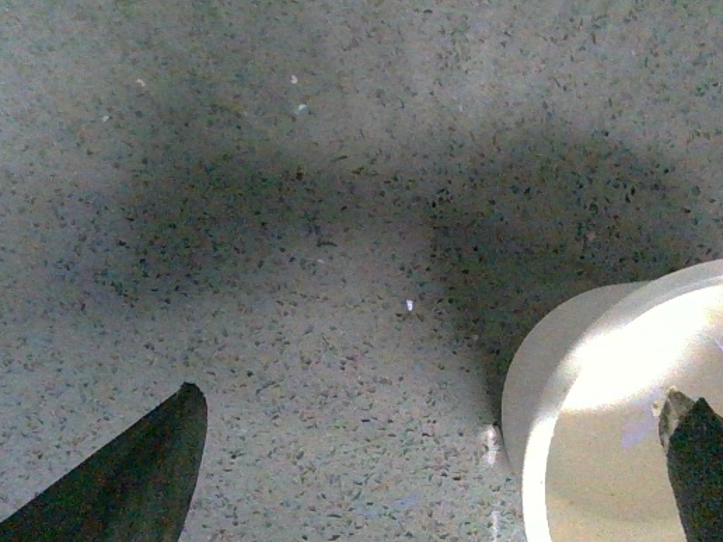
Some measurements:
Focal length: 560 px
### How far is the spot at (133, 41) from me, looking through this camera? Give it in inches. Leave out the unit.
8.5

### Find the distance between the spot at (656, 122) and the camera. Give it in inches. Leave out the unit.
7.5

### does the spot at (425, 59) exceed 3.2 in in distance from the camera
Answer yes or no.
yes

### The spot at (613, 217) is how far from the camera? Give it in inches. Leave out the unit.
7.6

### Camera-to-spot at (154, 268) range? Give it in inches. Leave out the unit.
8.3

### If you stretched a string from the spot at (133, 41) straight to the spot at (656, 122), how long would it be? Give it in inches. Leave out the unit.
7.6

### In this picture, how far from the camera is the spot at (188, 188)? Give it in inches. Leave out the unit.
8.2

